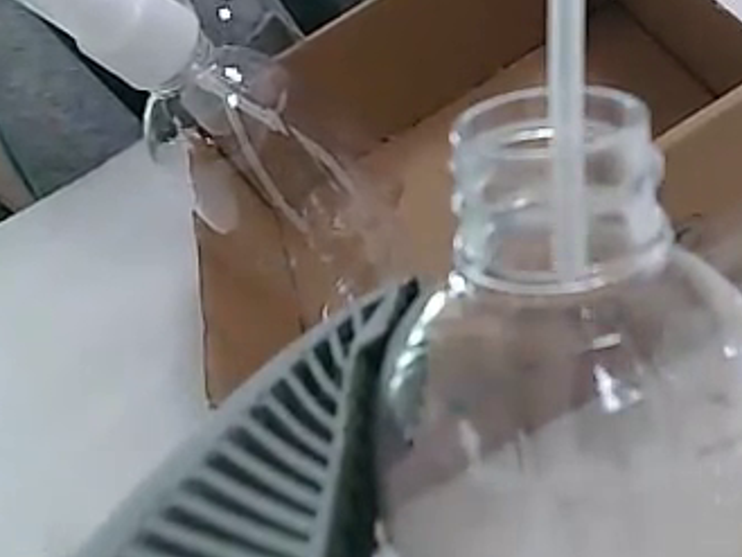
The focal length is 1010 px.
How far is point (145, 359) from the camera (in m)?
0.330
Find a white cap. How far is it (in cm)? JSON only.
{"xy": [122, 19], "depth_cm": 23.6}
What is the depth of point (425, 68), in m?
0.367
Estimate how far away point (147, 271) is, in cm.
36.7
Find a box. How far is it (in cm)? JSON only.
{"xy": [454, 37], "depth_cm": 36.5}
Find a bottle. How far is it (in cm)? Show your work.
Pixel: (222, 98)
Opposite edges: (153, 151), (262, 54)
Apparent size = sqrt((262 - 153)**2 + (151 - 54)**2) = 146 px
Physical size ~ 3.7 cm
Depth = focal length * physical size / apparent size = 1010 * 3.7 / 146 = 25.6 cm
